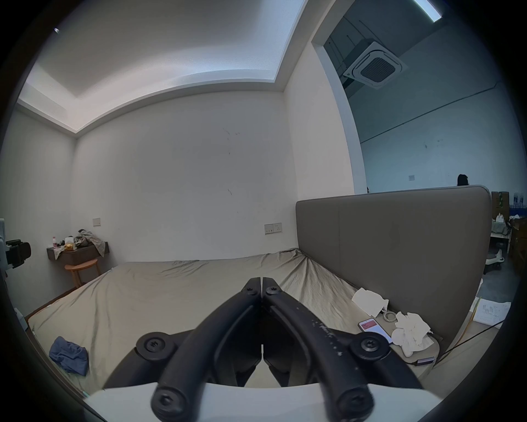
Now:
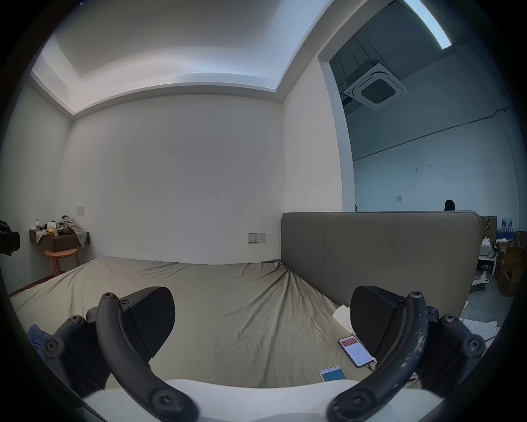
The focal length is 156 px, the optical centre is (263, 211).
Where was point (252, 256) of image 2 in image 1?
[269, 246]
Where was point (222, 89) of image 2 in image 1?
[221, 86]
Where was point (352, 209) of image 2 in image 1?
[364, 191]
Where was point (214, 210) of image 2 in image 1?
[228, 206]
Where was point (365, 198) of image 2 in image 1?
[377, 179]
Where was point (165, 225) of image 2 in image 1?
[182, 225]
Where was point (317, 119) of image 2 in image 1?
[319, 105]
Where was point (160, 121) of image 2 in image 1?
[164, 126]
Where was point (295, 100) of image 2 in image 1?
[295, 88]
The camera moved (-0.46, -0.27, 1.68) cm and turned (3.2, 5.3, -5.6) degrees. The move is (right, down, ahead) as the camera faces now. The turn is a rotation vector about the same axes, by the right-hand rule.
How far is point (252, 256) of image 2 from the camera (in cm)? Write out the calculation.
In image 1: (269, 246)
Lens distortion: small
Corrected for the turn = (269, 246) rotated by (-3.2, -5.3, 5.6) degrees = (251, 255)
Disparity in x = 251 - 252 = -1 px, too small to triangulate
Estimated depth ≈ 150.0 cm
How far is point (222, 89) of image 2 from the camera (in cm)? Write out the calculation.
In image 1: (221, 86)
Lens distortion: too large to triangulate
Estimated depth ≈ 137.0 cm
